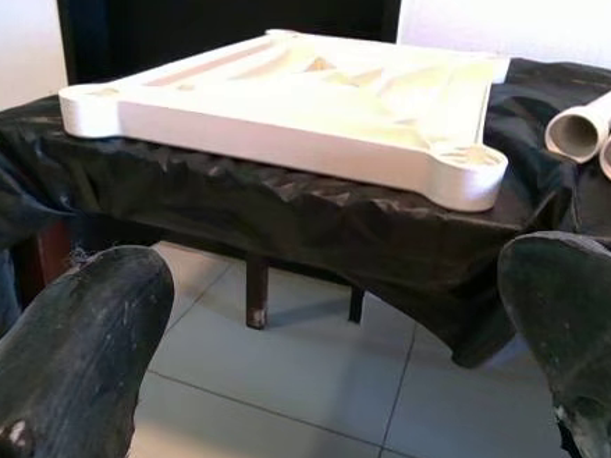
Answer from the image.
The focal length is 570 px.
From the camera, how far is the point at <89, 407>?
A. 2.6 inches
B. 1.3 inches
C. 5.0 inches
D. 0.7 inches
A. 2.6 inches
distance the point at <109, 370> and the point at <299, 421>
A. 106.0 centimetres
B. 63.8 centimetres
A. 106.0 centimetres
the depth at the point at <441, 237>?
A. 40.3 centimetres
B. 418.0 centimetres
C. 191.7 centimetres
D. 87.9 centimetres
A. 40.3 centimetres
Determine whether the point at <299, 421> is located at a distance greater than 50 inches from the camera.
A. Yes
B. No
B. No
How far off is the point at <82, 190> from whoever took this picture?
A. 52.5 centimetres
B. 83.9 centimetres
A. 52.5 centimetres
